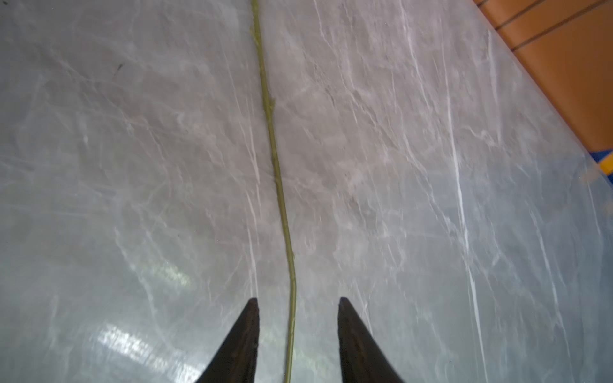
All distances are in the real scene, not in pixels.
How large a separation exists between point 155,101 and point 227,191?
0.072m

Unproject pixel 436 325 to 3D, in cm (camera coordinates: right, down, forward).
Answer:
(12.8, 12.0, 19.8)

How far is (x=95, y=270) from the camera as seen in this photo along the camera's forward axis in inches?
5.01

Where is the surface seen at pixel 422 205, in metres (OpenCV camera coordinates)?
(0.117, 0.015, 0.201)

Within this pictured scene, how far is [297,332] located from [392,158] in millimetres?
156

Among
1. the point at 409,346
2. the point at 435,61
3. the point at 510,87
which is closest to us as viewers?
the point at 409,346

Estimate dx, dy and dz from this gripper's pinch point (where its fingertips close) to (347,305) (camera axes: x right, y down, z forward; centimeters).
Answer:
(2.0, -0.7, -0.9)

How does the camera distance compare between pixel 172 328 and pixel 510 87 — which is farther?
pixel 510 87

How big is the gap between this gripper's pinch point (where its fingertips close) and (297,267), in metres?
0.069

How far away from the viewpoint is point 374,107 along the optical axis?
19.1cm

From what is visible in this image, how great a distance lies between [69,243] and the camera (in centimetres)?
12.4

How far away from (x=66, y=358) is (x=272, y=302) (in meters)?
0.118

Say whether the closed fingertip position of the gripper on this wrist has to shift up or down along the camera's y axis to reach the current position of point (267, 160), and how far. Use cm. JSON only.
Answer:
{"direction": "up", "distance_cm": 7.0}

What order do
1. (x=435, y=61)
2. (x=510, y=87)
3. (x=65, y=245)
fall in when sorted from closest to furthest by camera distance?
(x=65, y=245) → (x=435, y=61) → (x=510, y=87)

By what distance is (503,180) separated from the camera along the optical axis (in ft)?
0.775

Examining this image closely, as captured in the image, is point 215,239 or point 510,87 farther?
point 510,87

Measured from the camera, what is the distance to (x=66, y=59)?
0.129 metres

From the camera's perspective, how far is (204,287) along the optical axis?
144mm

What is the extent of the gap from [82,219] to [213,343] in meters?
0.108

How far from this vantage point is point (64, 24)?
13.0 cm

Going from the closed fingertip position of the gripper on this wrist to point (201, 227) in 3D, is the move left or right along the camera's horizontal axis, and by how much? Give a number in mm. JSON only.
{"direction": "left", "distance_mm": 65}

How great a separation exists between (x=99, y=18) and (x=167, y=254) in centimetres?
14.6

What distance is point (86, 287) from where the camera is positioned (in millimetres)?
126

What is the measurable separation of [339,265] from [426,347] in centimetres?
11.4

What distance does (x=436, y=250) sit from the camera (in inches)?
7.99

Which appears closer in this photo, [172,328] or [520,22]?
[172,328]

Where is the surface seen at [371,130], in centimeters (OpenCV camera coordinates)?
(6.4, -4.7, 18.9)
